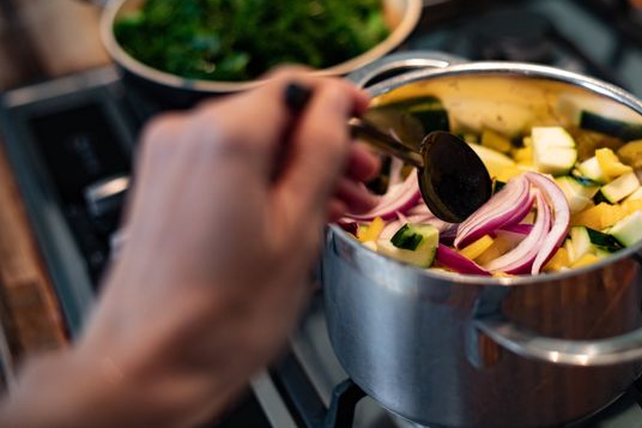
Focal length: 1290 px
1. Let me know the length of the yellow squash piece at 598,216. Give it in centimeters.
roughly 2.8 cm
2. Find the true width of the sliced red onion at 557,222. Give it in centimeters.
roughly 1.7 cm
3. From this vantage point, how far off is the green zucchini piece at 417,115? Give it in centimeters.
roughly 73.8 cm
